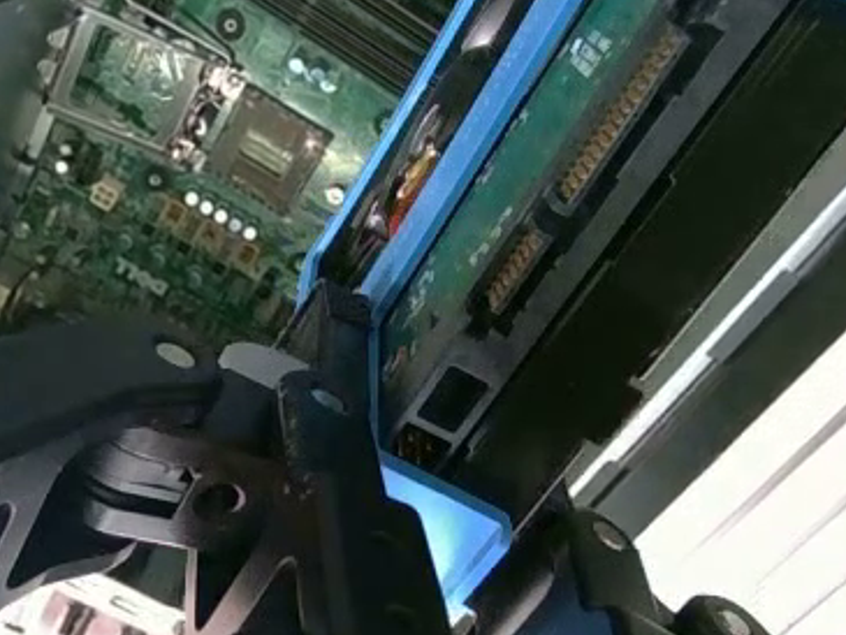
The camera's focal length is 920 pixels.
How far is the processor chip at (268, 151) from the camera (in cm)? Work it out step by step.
True span: about 4.0 cm
Endpoints: (227, 126), (308, 175)
Span in the image = sqrt((308 - 227)^2 + (175 - 126)^2) = 95 px
Depth = focal length * true span / span in the image = 920 * 4.0 / 95 = 38.7 cm
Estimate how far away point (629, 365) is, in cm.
12.2
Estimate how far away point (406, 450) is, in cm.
13.4
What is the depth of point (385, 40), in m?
0.36
